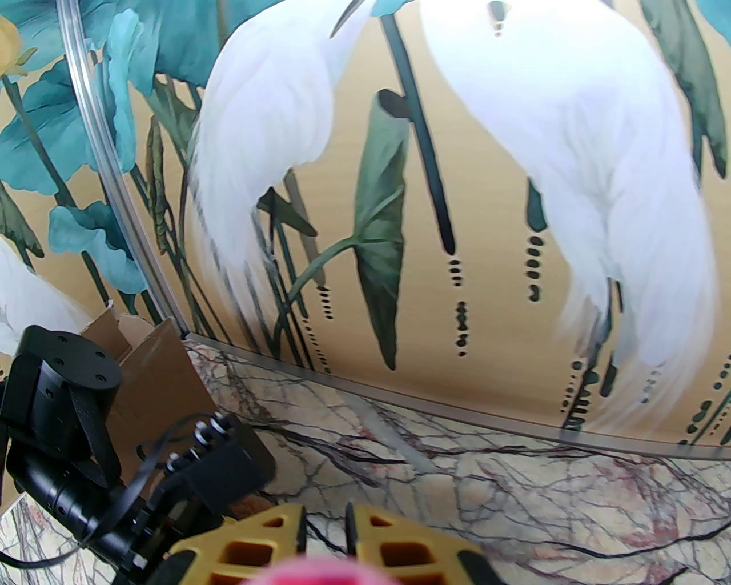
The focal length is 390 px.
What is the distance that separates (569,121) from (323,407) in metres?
0.477

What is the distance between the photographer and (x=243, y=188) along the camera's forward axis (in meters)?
0.490

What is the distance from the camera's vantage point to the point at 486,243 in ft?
1.154

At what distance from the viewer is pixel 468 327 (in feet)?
1.372

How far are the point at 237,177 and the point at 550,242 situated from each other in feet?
1.265

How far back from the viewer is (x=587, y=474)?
0.330m

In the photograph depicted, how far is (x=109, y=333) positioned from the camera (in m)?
0.450

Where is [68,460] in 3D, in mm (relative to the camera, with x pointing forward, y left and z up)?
(165, 151, -95)

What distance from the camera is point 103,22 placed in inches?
17.11

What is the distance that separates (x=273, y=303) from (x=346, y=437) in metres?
0.233

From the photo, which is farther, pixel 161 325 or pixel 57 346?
pixel 161 325

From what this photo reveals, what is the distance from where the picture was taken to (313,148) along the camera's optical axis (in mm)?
398

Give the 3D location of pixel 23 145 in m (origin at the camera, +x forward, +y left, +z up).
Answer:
(0.473, 0.557, 0.274)

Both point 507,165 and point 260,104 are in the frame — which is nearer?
point 507,165

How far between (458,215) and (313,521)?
0.372 meters

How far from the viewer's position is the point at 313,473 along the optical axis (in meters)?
0.448

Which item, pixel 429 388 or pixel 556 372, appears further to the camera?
pixel 429 388

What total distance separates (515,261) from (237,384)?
1.557ft

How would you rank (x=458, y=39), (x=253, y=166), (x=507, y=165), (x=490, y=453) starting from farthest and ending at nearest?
(x=253, y=166) → (x=490, y=453) → (x=507, y=165) → (x=458, y=39)

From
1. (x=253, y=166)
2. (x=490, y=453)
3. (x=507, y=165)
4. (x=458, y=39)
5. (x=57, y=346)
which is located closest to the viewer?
(x=57, y=346)

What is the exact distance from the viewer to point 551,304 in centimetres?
34.3

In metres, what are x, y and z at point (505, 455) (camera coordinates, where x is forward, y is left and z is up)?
(0.397, -0.214, -0.193)

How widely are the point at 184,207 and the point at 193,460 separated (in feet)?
1.603
